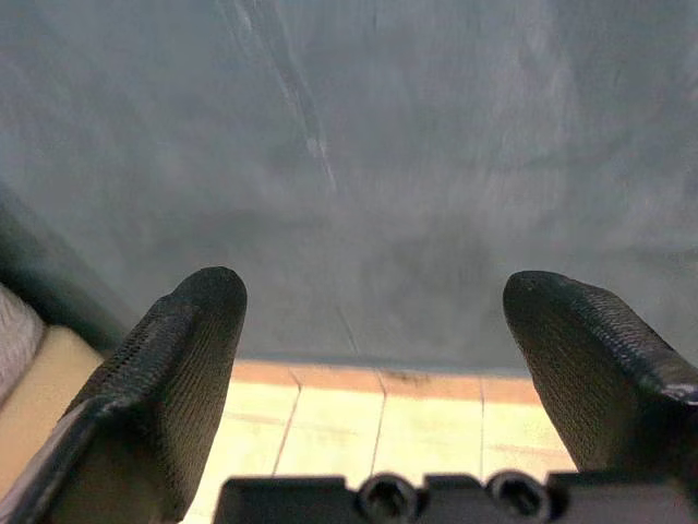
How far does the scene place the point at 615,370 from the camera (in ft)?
0.212

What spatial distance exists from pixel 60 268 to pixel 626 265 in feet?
3.038

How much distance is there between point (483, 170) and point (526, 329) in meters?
0.405

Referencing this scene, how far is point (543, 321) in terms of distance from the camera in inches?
3.38

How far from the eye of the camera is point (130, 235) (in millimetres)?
700

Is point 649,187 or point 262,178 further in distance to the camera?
point 262,178

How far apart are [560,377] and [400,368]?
77.3cm

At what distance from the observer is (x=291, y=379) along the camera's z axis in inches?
35.78

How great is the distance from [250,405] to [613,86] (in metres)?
0.818

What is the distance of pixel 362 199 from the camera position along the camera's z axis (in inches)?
21.00

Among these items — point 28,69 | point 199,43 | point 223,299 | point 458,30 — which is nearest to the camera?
point 223,299

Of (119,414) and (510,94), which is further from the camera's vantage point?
(510,94)

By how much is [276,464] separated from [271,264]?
403mm

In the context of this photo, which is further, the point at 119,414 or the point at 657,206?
the point at 657,206

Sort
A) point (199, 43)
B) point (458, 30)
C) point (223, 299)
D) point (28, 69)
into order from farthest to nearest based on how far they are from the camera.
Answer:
point (28, 69)
point (199, 43)
point (458, 30)
point (223, 299)

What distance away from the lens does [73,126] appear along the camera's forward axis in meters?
0.553

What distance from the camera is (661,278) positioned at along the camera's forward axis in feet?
1.728

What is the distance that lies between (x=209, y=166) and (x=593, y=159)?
431 mm

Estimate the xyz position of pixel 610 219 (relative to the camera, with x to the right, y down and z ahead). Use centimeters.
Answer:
(28.6, -4.1, 48.3)

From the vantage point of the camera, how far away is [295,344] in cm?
85.1

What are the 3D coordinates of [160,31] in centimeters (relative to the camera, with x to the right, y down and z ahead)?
(-18.6, -22.3, 43.4)

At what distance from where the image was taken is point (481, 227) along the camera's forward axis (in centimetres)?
52.7

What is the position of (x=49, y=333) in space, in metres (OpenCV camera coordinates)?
(-0.570, 0.145, 0.838)
